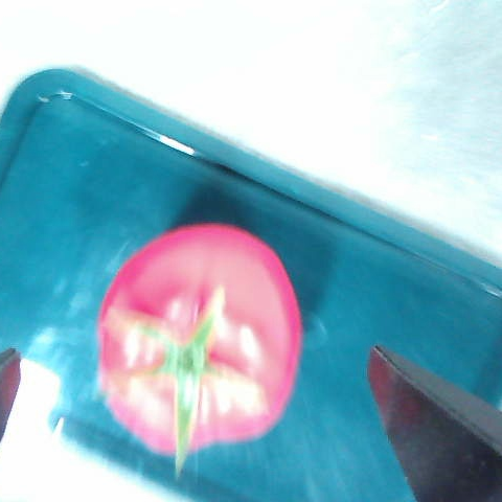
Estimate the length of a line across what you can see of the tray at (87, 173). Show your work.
Real size ~ 15.4 cm
Edges: (151, 478), (292, 173)
Size in pixels = sqrt((292 - 151)**2 + (478 - 173)**2) = 336 px
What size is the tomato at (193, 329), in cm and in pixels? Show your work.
Real size ~ 7.3 cm
Edges: (154, 241), (241, 439)
Size in pixels = sqrt((241 - 154)**2 + (439 - 241)**2) = 216 px
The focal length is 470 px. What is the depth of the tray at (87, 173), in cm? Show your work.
Distance = focal length * real size / size in pixels = 470 * 15.4 / 336 = 21.5 cm
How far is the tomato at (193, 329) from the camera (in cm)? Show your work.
Distance = focal length * real size / size in pixels = 470 * 7.3 / 216 = 15.9 cm
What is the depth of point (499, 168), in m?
0.213
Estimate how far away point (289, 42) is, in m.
0.214
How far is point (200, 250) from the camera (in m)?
0.151
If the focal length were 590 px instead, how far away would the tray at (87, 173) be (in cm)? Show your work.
Distance = focal length * real size / size in pixels = 590 * 15.4 / 336 = 27.0 cm
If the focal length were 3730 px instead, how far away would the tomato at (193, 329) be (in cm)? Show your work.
Distance = focal length * real size / size in pixels = 3730 * 7.3 / 216 = 126.1 cm
